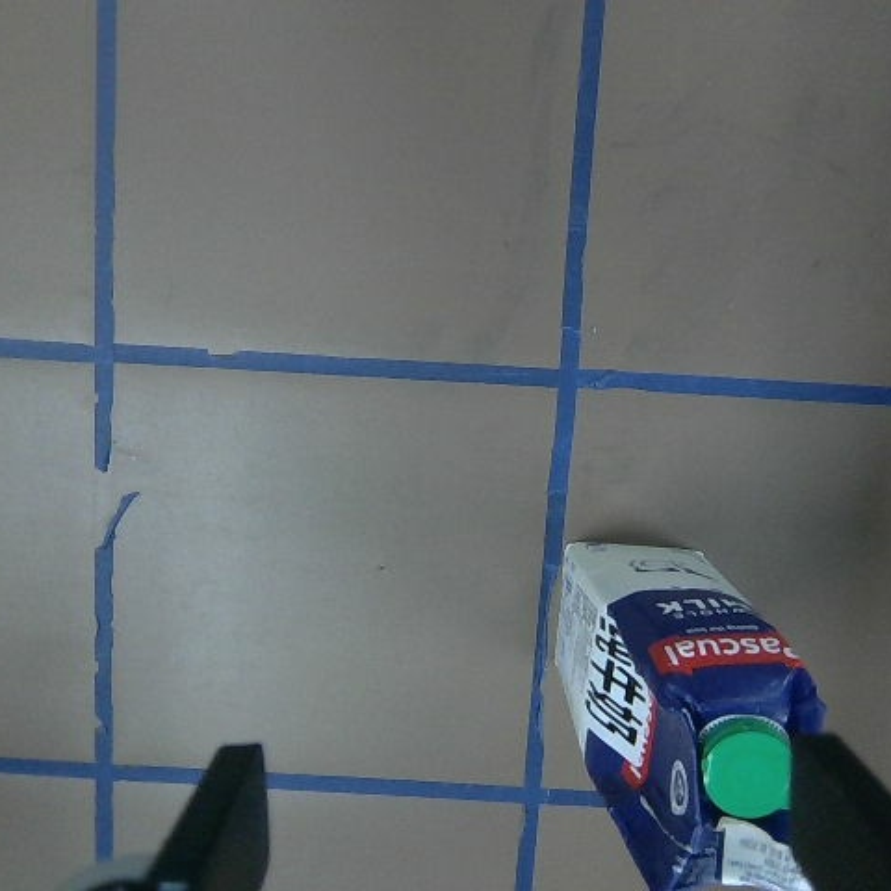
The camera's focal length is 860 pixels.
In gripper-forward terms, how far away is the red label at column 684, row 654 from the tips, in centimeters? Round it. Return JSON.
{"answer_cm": 14}
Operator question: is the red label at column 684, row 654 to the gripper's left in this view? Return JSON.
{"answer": false}
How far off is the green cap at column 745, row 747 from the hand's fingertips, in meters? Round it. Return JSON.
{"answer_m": 0.15}
